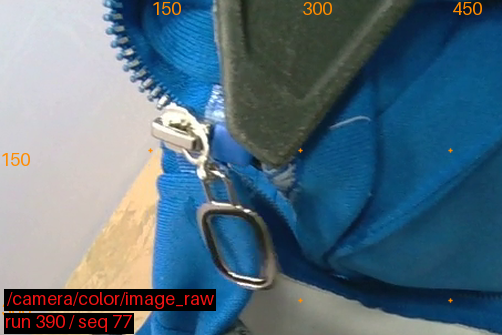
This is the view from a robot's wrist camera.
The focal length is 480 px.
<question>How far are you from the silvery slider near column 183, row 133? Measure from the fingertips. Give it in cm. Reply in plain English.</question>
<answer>7.0 cm.</answer>
